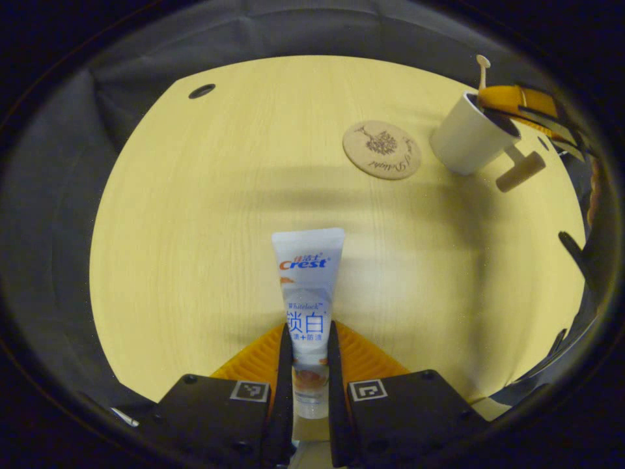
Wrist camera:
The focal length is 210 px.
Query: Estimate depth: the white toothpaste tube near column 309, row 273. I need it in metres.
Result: 0.109 m
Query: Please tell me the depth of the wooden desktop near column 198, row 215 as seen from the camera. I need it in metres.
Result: 0.191 m
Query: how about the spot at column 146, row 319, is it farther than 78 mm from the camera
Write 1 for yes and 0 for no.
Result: 1
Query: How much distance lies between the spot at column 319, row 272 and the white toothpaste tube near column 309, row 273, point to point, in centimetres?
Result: 0.6 cm
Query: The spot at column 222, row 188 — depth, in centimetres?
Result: 19.8 cm
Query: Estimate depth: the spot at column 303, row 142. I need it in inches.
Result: 8.1 in
